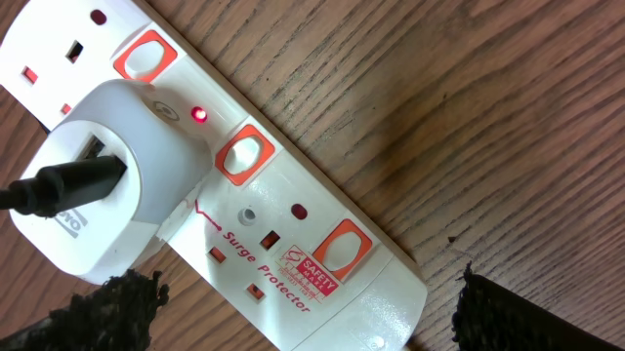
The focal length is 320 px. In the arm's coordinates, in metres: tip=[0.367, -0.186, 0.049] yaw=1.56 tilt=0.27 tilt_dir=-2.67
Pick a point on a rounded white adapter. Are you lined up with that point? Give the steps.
Rounded white adapter: at (94, 239)
Spot straight below the gripper: (319, 247)
Error right in the image ≈ -0.068 m
Error up in the image ≈ 0.013 m
Image right, in the arm's axes = (cos(yaw), sin(yaw)) = (cos(1.56), sin(1.56)) = (0.011, 1.000)
Image up, in the arm's axes = (-sin(yaw), cos(yaw)) = (-1.000, 0.011)
Move = error right × image right + error up × image up = -0.068 × (0.011, 1.000) + 0.013 × (-1.000, 0.011) = (-0.014, -0.068) m
Goal = tip + move = (0.367, -0.186) + (-0.014, -0.068) = (0.353, -0.254) m
Distance to move = √((-0.014)² + (-0.068)²) = 0.069 m
Lined up (within 0.02 m)? 0.069 ≥ 0.02, so no
